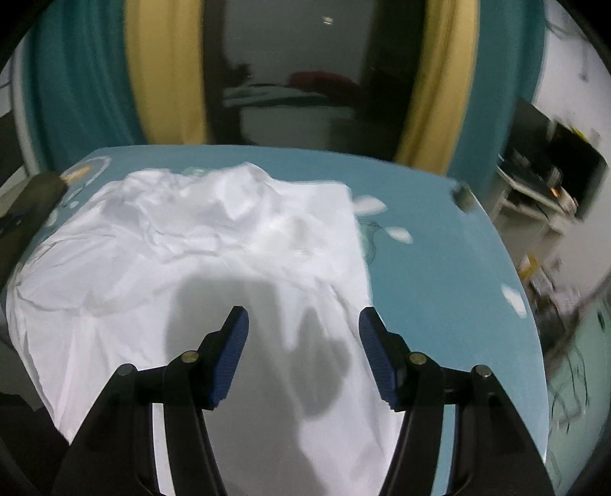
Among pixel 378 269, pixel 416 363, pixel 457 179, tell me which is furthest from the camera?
pixel 457 179

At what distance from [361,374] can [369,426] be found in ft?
0.14

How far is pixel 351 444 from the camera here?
0.12 meters

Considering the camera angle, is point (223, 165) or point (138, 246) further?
point (223, 165)

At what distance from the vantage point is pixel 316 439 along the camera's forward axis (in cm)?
13.1

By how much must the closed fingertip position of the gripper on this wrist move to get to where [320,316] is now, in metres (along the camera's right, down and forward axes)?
(0.016, 0.015, 0.071)

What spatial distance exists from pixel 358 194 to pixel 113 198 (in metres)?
0.39

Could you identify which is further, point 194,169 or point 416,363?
point 194,169

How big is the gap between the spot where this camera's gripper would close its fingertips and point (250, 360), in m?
0.08

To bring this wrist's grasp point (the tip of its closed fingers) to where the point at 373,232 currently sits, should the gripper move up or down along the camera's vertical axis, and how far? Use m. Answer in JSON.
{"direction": "up", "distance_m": 0.066}

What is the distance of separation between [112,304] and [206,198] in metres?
0.17

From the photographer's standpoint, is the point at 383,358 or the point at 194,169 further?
the point at 194,169

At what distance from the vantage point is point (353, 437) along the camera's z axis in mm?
128

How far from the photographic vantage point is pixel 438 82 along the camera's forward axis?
468 mm

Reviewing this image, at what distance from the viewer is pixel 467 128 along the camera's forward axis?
0.56 m

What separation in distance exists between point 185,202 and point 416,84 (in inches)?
30.28

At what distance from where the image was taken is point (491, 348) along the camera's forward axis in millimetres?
170

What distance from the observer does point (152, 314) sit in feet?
0.61

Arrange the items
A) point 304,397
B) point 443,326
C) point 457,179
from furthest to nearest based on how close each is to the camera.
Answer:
point 457,179, point 443,326, point 304,397

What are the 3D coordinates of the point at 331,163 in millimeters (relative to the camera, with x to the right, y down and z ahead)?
(59, -176, 421)

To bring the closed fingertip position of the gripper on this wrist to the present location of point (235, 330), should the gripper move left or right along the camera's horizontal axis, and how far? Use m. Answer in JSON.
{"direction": "left", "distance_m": 0.030}

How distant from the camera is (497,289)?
0.731 feet

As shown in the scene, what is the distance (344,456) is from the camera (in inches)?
4.75

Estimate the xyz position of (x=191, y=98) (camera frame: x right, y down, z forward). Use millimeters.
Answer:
(-272, -393, 442)

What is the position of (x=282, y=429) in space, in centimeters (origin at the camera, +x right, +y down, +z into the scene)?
(-1.3, 12.4, 13.6)

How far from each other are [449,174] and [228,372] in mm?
890

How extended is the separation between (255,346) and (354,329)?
3.33 inches
